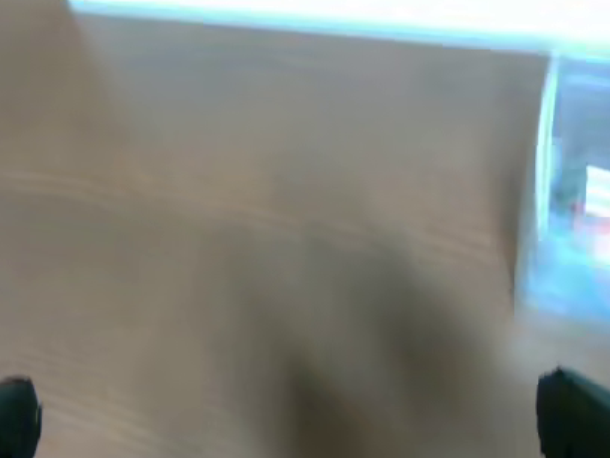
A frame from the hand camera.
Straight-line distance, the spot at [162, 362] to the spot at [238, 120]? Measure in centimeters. about 25.1 centimeters
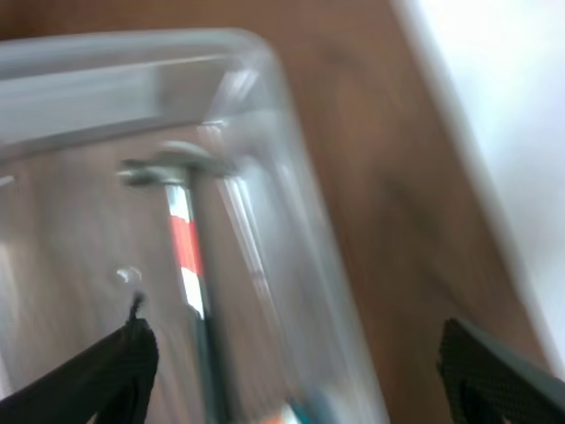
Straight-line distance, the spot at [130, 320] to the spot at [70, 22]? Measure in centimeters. about 19.5 centimeters
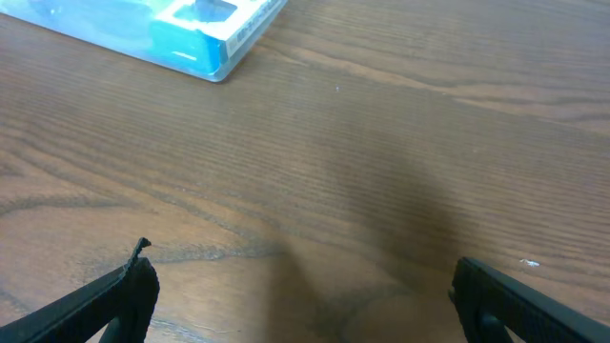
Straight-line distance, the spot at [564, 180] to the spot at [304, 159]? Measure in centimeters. about 20.4 centimeters
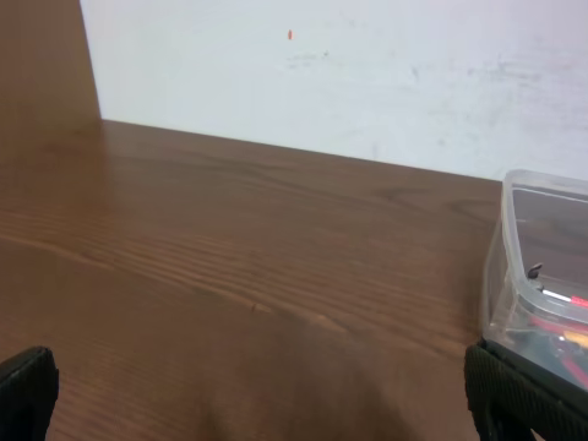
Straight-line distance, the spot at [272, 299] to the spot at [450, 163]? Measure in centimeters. about 36.8 centimeters
